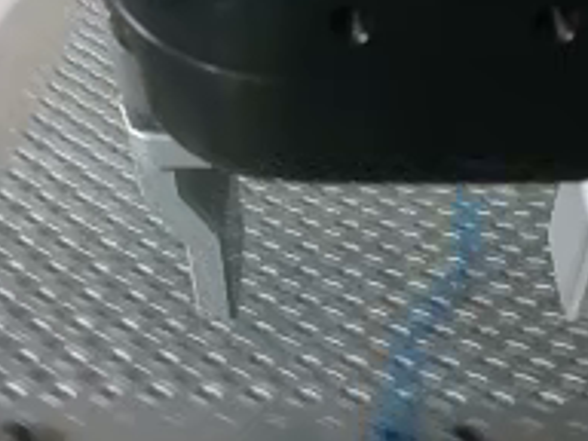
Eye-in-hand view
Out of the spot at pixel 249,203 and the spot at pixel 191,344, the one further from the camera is the spot at pixel 249,203.
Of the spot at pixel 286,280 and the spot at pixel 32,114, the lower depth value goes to the spot at pixel 286,280.
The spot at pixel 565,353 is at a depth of 398 mm.
